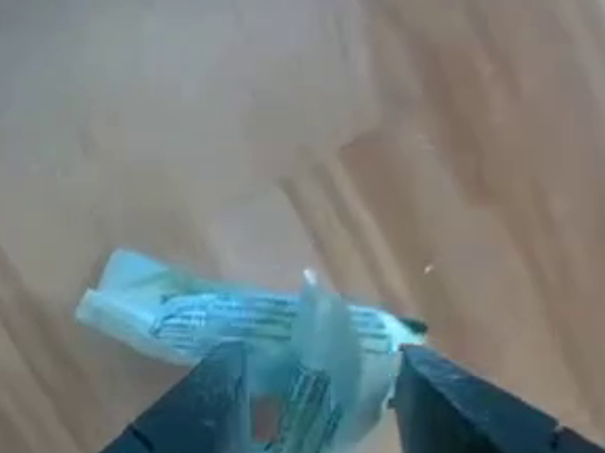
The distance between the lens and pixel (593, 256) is 120 mm.
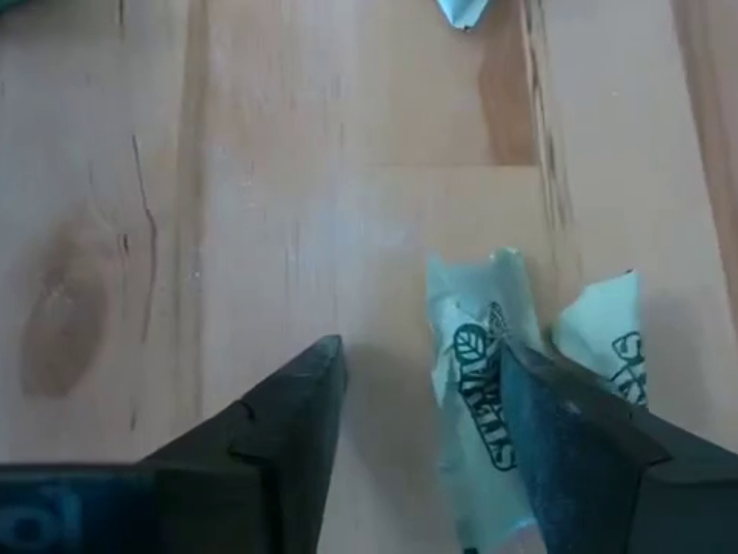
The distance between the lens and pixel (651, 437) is 65 mm.
